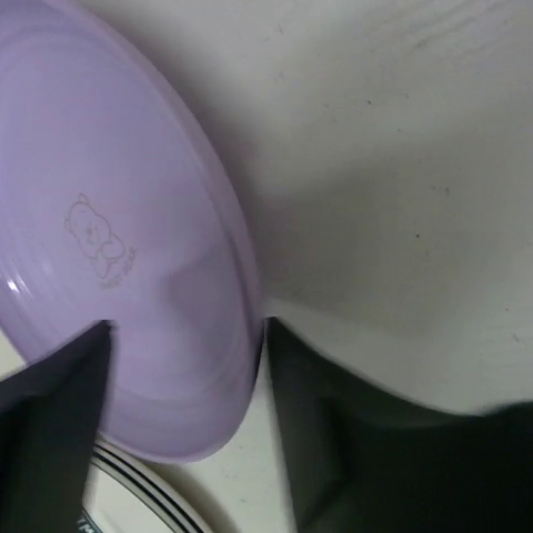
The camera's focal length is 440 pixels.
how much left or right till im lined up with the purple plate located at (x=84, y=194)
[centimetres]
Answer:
Left by 4.1 centimetres.
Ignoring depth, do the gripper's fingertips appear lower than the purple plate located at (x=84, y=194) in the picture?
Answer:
Yes.
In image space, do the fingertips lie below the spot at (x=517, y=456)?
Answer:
No.
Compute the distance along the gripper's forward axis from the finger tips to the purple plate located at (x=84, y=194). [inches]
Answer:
Approx. 2.1 inches.
